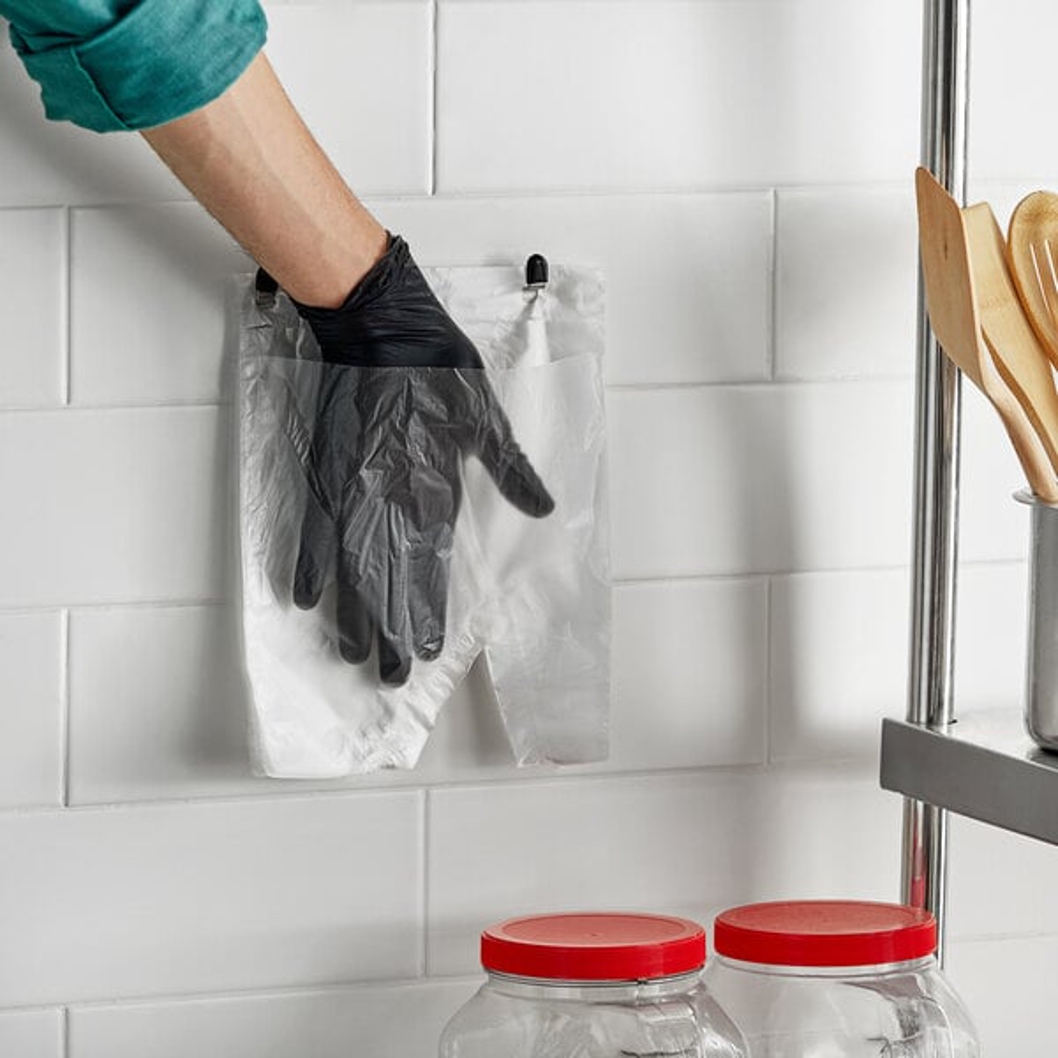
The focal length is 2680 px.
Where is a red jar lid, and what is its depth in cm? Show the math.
Position in the image: (595, 947)
Endpoints: (482, 947), (704, 946)
Apparent size = √((704 - 482)² + (947 - 946)²) = 222 px
Real size ≈ 10.8 cm
Distance = focal length · real size / apparent size = 2680 · 10.8 / 222 = 130.4 cm
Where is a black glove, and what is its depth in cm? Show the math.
Position in the image: (399, 464)
Endpoints: (385, 679), (406, 245)
Apparent size = √((406 - 385)² + (679 - 245)²) = 435 px
Real size ≈ 22.5 cm
Distance = focal length · real size / apparent size = 2680 · 22.5 / 435 = 138.6 cm
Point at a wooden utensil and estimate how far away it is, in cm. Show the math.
Position in the image: (965, 323)
Endpoints: (916, 175), (1046, 499)
Apparent size = √((1046 - 916)² + (499 - 175)²) = 349 px
Real size ≈ 17.3 cm
Distance = focal length · real size / apparent size = 2680 · 17.3 / 349 = 132.8 cm
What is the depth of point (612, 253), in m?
1.430
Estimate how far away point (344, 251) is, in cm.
132.9
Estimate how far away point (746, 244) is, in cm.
144.7
